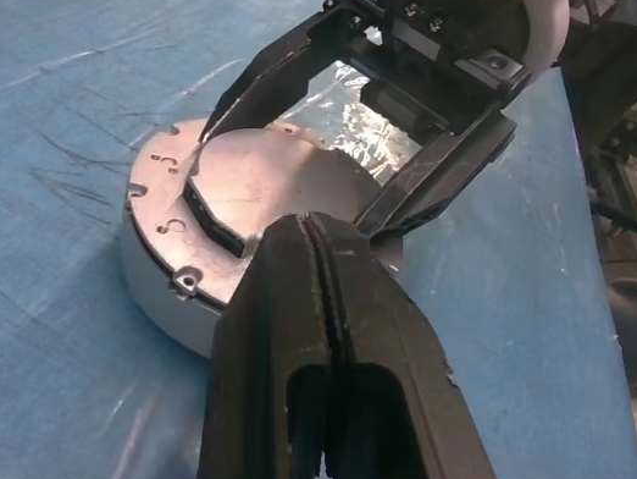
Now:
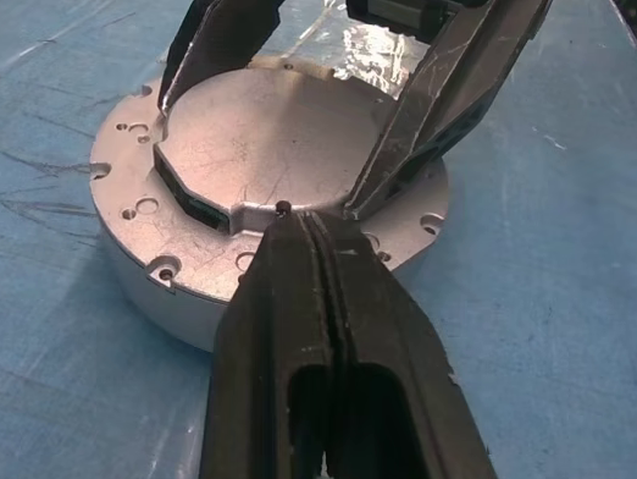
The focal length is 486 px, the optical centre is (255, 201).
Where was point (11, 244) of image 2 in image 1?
[39, 213]
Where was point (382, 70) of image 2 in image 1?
[368, 145]
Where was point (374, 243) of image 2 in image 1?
hidden
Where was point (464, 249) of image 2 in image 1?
hidden
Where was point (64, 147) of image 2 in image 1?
[95, 145]
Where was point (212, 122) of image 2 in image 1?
[225, 159]
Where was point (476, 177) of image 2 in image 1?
[420, 250]
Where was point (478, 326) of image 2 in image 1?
hidden
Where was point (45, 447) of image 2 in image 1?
[40, 371]
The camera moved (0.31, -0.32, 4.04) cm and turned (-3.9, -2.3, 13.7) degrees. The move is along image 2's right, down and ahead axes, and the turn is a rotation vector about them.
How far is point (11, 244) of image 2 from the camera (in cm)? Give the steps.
Same point in image 1: (39, 213)
Lens distortion: small
Corrected for the turn = (39, 213) rotated by (3.9, 2.3, -13.7) degrees = (67, 228)
Parallax in x = 67 − 11 = 56 px
Pixels from centre = 67 − 255 = -188 px
Depth = (focal length × move right − pixels from centre × move ahead) ÷ parallax = (486 × 0.31 − (-188) × 4.04) ÷ 56 = (150.66 − (-759.52)) ÷ 56 = 910.18 ÷ 56 = 16.3 cm
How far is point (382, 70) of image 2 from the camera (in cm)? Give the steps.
Same point in image 1: (368, 145)
Lens distortion: small
Corrected for the turn = (368, 145) rotated by (3.9, 2.3, -13.7) degrees = (369, 83)
Parallax in x = 369 − 382 = -13 px
Pixels from centre = 369 − 255 = 114 px
Depth = (focal length × move right − pixels from centre × move ahead) ÷ parallax = (486 × 0.31 − 114 × 4.04) ÷ (-13) = (150.66 − 460.56) ÷ (-13) = -309.9 ÷ (-13) = 23.8 cm
